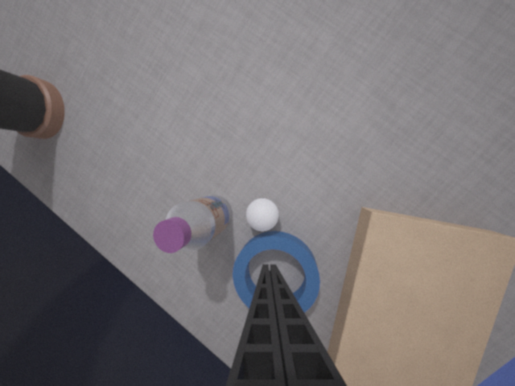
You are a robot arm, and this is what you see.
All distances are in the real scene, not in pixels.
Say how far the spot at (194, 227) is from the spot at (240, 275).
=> 10.5cm.
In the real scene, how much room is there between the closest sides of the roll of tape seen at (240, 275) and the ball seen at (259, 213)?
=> 0.7cm.
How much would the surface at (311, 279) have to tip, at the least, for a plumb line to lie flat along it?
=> 90°.
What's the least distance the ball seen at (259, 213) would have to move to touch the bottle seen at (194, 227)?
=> 2.4cm.
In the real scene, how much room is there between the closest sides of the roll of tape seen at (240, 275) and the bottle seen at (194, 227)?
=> 3.4cm.
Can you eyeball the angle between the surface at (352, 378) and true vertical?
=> 90°.
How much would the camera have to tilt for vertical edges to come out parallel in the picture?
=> 78°.
